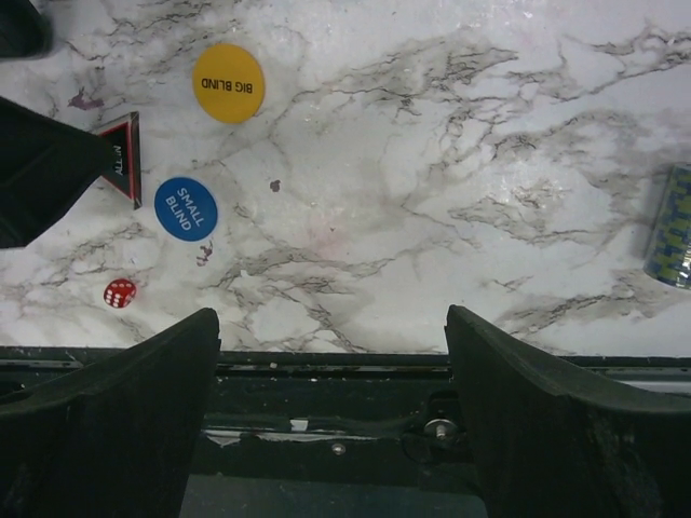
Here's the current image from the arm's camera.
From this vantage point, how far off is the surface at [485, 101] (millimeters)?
254
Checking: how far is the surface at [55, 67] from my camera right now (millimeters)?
288
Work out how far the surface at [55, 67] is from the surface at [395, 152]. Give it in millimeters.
241
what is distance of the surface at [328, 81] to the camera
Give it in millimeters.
264
